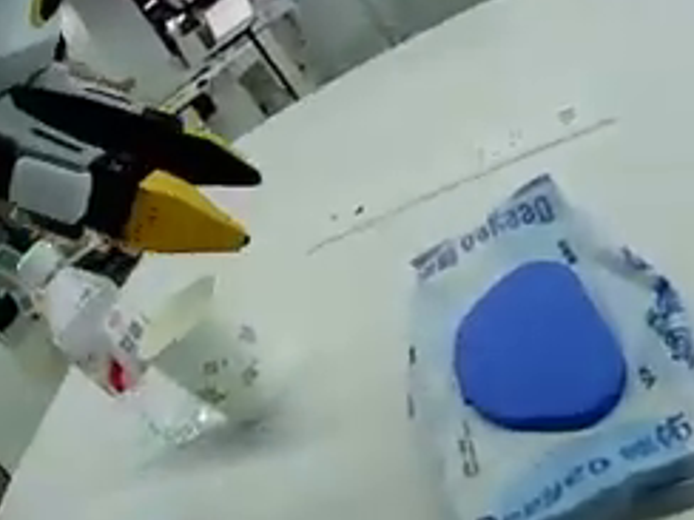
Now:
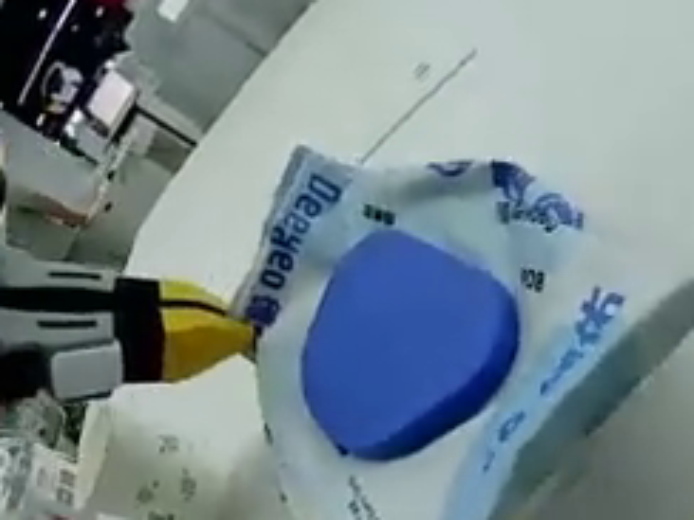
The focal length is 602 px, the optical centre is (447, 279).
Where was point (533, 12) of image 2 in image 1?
[673, 102]
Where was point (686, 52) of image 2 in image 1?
out of view
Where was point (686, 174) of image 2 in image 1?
out of view
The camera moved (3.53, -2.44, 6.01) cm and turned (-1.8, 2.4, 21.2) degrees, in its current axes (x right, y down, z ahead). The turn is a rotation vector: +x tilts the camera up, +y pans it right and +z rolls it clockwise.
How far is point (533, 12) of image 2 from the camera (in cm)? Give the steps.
In image 1: (673, 102)
Lens distortion: too large to triangulate
Depth ≈ 34.7 cm
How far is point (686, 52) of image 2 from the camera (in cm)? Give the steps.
In image 1: out of view, so can't triangulate
Depth ≈ 23.9 cm
